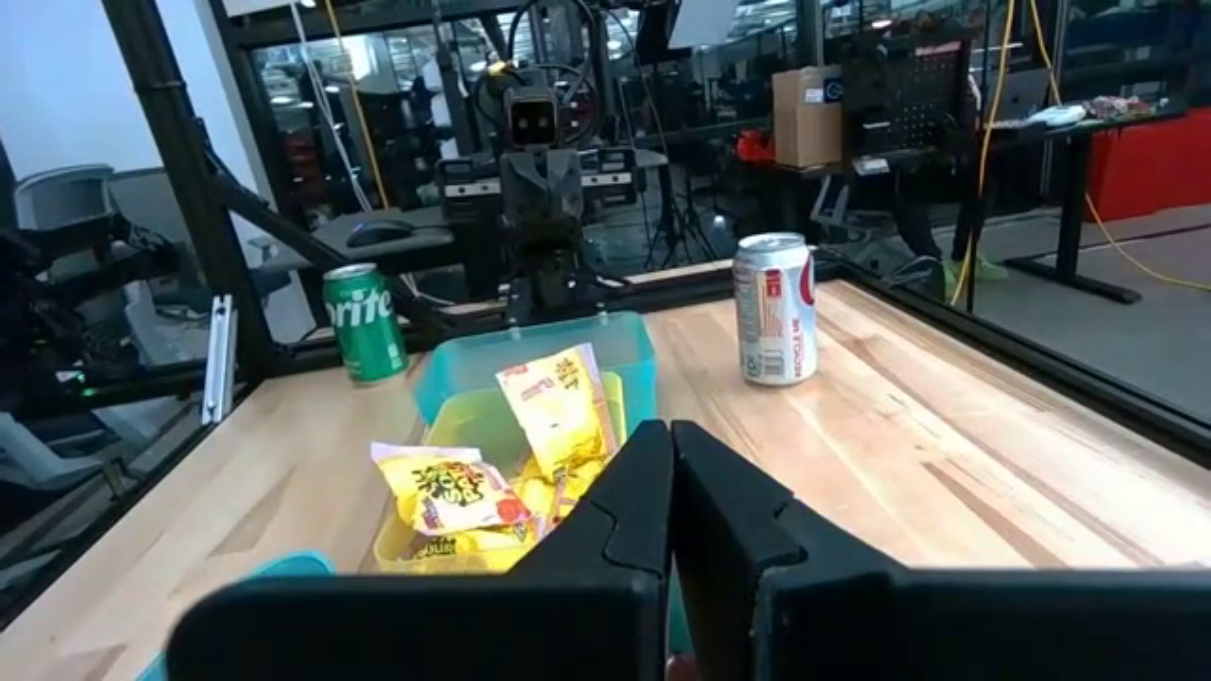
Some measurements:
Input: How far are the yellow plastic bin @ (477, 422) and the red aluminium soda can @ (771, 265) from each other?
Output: 258mm
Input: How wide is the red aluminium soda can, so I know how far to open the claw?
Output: 64mm
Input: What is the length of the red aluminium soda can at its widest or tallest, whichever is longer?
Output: 127mm
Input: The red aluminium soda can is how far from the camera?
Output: 490mm
